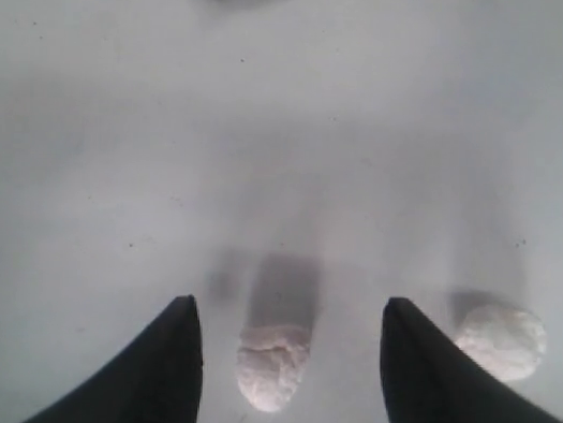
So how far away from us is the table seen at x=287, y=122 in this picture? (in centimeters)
It's roughly 17.2 cm from the lens.
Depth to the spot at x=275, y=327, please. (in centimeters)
It's about 14.4 cm away.
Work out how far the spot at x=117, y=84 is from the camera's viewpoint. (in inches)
7.0 in, roughly.
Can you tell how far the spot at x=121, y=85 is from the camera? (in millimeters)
Looks like 177 mm.
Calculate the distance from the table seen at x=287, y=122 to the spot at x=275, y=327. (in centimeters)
My estimate is 6.7 cm.
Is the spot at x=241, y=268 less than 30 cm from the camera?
Yes.
